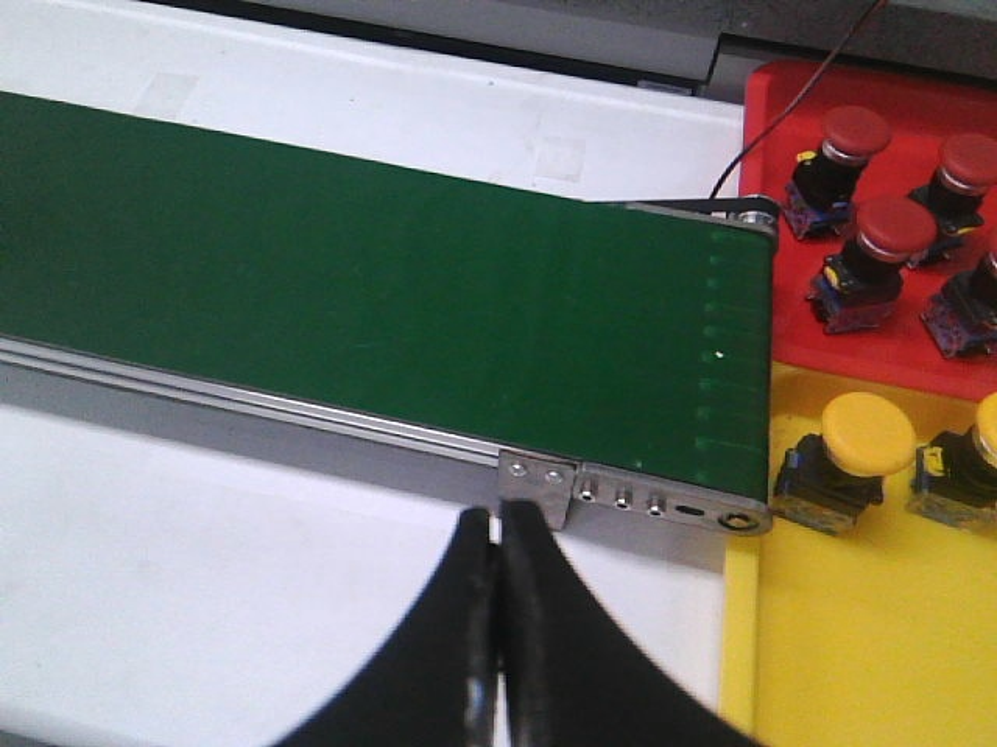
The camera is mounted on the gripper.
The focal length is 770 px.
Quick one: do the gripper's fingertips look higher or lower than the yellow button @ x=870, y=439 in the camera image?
Lower.
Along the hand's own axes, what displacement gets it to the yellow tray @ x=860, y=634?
Right by 0.160 m; down by 0.167 m; forward by 0.184 m.
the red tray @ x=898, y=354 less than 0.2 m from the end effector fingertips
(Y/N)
N.
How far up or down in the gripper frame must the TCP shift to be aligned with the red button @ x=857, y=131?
Up by 0.037 m.
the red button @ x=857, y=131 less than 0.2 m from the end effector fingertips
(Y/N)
N.
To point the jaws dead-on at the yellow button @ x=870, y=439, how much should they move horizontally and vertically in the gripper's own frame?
Right by 0.149 m; down by 0.072 m.
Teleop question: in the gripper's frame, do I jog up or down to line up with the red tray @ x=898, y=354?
Down.
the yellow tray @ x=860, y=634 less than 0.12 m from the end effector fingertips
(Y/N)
N.
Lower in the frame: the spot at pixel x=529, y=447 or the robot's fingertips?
The robot's fingertips.
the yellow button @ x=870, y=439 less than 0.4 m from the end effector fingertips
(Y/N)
Y.
